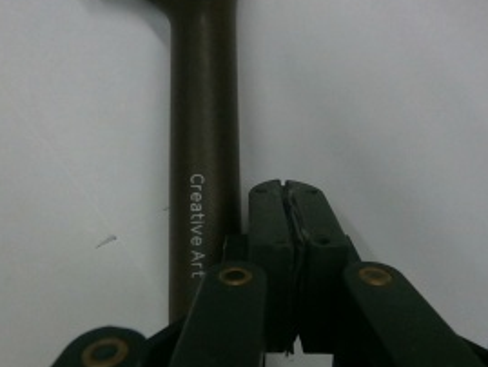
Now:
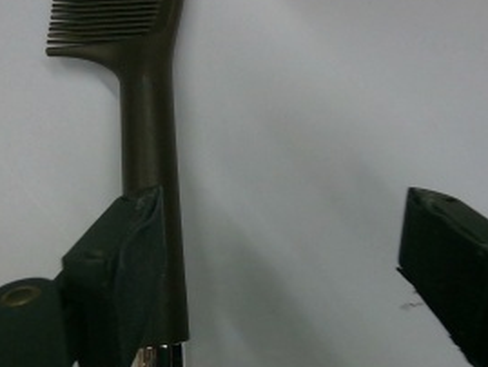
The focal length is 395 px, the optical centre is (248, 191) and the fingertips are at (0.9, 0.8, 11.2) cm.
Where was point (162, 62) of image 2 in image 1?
out of view
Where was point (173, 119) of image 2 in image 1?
[235, 71]
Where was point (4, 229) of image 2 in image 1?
[26, 199]
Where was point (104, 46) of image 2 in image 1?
out of view
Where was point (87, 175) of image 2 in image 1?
[127, 138]
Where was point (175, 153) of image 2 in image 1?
[236, 115]
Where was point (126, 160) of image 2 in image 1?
[175, 121]
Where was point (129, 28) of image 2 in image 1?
out of view
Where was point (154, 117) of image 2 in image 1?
[213, 68]
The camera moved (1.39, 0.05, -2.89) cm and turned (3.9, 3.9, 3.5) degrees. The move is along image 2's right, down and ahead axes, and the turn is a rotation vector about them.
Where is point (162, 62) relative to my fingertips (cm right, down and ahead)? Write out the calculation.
Same point in image 1: out of view, so can't triangulate
Depth by eye ≈ 14.2 cm
Right of the camera = (x - centre x) × depth / focal length = (162 - 248) × 14.2 / 395 = -3.1 cm
Down from the camera = (y - centre y) × depth / focal length = (62 - 191) × 14.2 / 395 = -4.6 cm
From the fingertips = (right, down, depth) - fingertips = (-3.1, -4.6, 14.2) - (0.9, 0.8, 11.2) = (-4.0, -5.4, 3.0) cm
Is that point where the fingertips would close? no
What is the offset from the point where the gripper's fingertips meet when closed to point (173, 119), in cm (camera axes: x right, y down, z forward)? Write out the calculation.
Same point in image 1: (235, 71)
Lens distortion: small
Corrected for the turn = (235, 71) rotated by (-3.9, -3.9, -3.5) degrees = (202, 101)
Shift in x = 202 - 173 = 29 px
Pixels from centre = 202 - 248 = -46 px
Depth = (focal length × move right - pixels from centre × move ahead) / shift = (395 × 1.39 - (-46) × (-2.89)) / 29 = (549.05 - 132.94) / 29 = 416.11 / 29 = 14.3 cm
Right of the camera = (x - centre x) × depth / focal length = (173 - 248) × 14.3 / 395 = -2.7 cm
Down from the camera = (y - centre y) × depth / focal length = (119 - 191) × 14.3 / 395 = -2.6 cm
From the fingertips = (right, down, depth) - fingertips = (-2.7, -2.6, 14.3) - (0.9, 0.8, 11.2) = (-3.6, -3.4, 3.1) cm
Is that point where the fingertips would close? no
